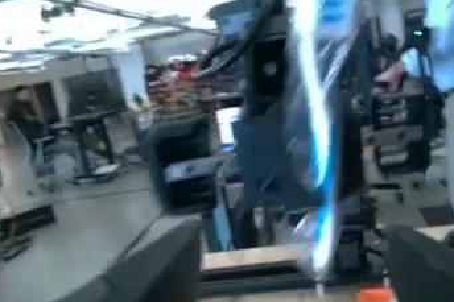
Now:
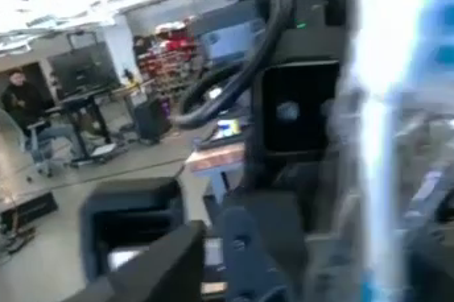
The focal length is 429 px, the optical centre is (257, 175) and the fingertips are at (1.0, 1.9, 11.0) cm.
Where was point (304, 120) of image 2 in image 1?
[278, 74]
